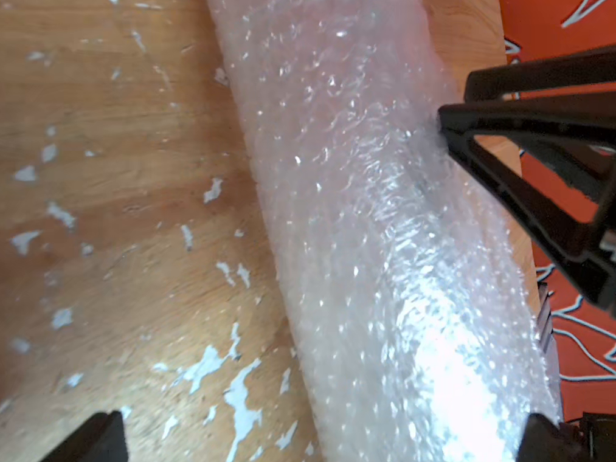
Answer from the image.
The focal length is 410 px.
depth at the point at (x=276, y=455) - 182 mm
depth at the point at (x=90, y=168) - 126 mm
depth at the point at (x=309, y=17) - 147 mm
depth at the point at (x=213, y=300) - 159 mm
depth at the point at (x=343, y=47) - 149 mm
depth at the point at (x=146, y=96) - 140 mm
